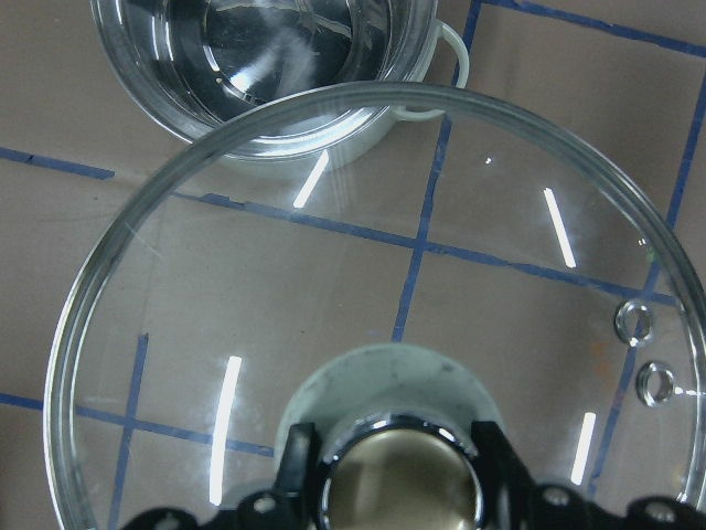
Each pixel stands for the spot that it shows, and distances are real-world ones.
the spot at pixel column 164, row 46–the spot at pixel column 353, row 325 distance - 294 mm.
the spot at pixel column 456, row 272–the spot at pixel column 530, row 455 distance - 204 mm.
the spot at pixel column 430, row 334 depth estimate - 511 mm.
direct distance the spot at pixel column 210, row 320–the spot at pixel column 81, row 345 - 327 mm.
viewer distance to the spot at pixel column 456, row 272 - 504 mm.
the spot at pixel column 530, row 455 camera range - 523 mm.
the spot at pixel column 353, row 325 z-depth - 508 mm.
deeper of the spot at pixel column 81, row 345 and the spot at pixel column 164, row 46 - The spot at pixel column 164, row 46.
